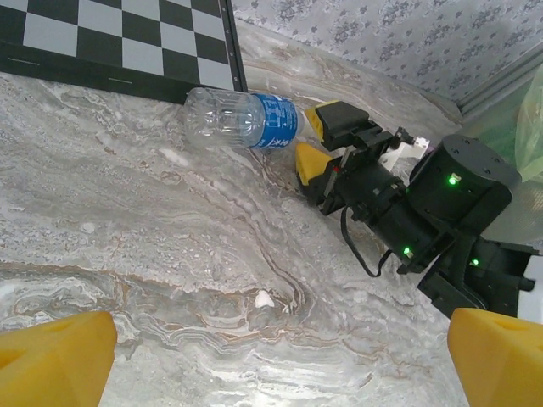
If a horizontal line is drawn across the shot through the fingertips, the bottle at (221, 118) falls above it.
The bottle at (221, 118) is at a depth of 34 cm.
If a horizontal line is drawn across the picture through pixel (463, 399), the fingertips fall above it.
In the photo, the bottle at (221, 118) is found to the left of the gripper.
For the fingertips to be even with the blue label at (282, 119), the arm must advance 31 cm.
